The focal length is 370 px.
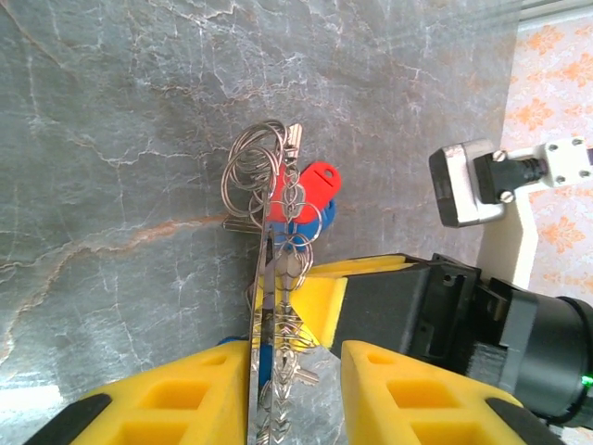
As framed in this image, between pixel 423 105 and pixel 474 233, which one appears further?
pixel 474 233

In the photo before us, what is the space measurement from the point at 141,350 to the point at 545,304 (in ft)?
0.571

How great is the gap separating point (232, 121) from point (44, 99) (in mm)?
76

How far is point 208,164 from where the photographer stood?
0.533ft

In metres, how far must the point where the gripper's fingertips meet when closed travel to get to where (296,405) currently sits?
0.161

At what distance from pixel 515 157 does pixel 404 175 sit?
0.158m

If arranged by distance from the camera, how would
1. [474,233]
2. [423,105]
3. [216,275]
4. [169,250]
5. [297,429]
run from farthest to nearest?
[474,233]
[423,105]
[297,429]
[216,275]
[169,250]

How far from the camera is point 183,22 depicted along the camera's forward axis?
147 mm

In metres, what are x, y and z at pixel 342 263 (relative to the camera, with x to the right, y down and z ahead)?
(0.029, 0.024, 0.214)

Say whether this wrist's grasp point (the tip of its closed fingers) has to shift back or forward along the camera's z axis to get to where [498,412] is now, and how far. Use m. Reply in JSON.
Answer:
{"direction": "back", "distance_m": 0.034}

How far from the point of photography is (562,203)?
59.4 cm

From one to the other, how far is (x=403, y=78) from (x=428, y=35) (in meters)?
0.068

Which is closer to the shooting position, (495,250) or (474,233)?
(495,250)

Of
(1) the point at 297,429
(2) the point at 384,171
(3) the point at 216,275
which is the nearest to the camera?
(3) the point at 216,275

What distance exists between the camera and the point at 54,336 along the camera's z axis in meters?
0.122

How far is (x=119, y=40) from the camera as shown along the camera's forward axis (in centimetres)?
12.8

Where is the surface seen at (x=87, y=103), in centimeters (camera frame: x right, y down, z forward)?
(-6.9, -4.1, 12.3)

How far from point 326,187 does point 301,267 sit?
5.2 centimetres

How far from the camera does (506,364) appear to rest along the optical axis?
0.452 ft

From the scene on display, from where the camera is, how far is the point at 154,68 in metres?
0.139

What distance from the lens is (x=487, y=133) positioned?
0.531m

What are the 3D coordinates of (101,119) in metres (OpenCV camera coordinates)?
(-0.067, -0.036, 0.127)

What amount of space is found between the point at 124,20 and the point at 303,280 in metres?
0.131

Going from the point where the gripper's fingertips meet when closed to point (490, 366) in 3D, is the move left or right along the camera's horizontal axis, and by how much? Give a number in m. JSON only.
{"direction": "right", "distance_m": 0.075}

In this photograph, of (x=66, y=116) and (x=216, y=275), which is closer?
(x=66, y=116)

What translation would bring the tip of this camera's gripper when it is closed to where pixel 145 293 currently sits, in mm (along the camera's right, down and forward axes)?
(-60, -7, 52)

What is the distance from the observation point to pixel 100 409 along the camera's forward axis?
6.1 centimetres
